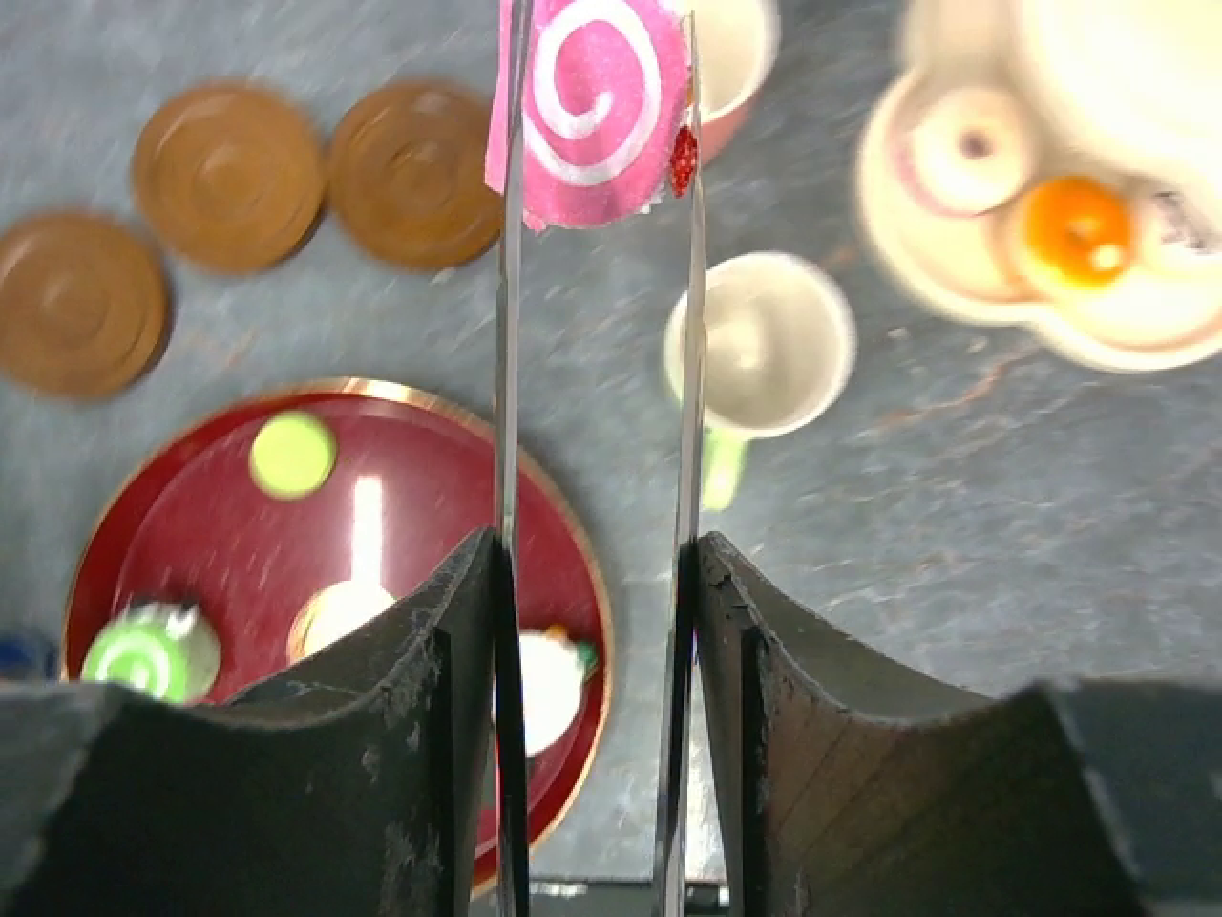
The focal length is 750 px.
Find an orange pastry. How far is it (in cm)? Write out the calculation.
Position in the image: (1072, 224)
Edges: (1008, 249), (1133, 221)
Size in the image = √((1133 − 1008)² + (249 − 221)²) = 128 px
Physical size ≈ 6.9 cm
Distance from the camera = focal length × physical size / size in the image = 750 × 6.9 / 128 = 40.4 cm
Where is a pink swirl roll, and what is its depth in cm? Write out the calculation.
Position in the image: (604, 100)
Edges: (524, 113), (682, 113)
Size in the image = 682 − 524 = 158 px
Physical size ≈ 3.2 cm
Distance from the camera = focal length × physical size / size in the image = 750 × 3.2 / 158 = 15.2 cm
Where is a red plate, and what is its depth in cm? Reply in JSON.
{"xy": [188, 530], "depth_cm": 42.9}
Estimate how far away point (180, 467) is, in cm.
42.3
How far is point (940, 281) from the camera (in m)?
0.425
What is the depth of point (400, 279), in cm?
43.4
